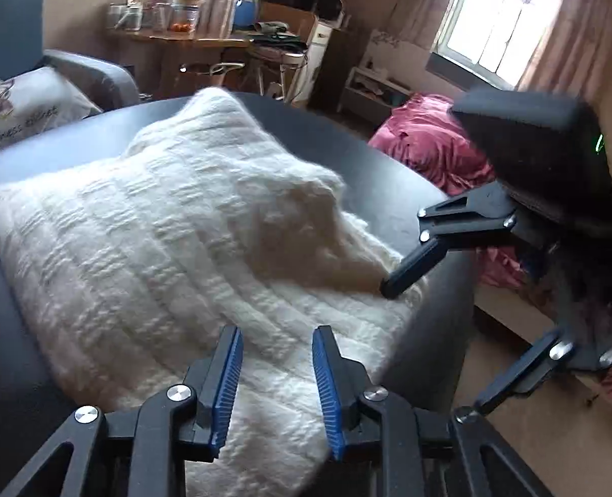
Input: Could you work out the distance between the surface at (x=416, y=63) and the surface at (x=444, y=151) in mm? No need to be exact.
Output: 1912
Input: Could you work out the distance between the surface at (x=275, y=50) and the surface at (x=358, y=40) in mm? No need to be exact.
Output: 1239
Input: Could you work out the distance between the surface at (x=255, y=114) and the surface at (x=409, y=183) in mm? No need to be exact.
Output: 297
